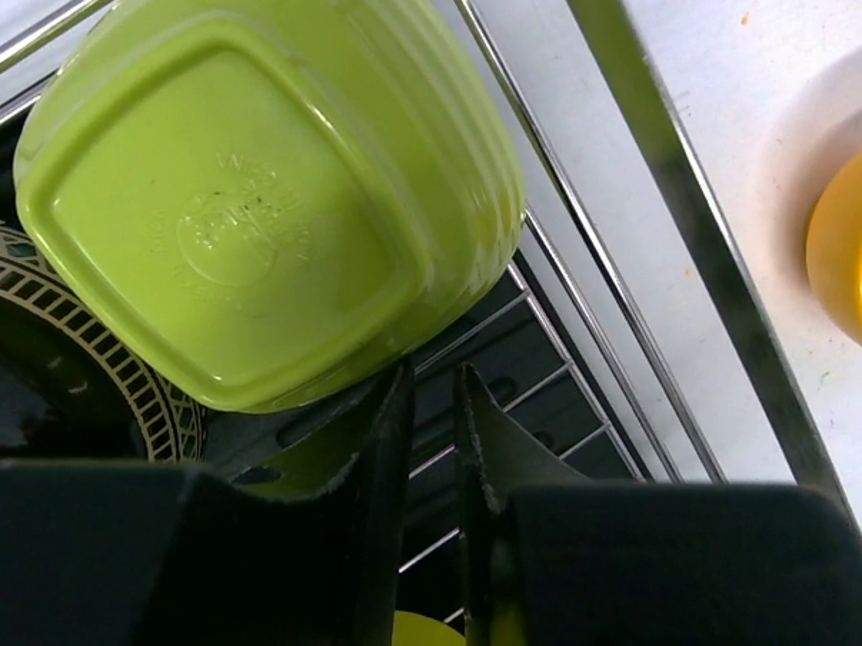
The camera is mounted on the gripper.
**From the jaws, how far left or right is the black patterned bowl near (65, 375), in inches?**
Left 3.0 inches.

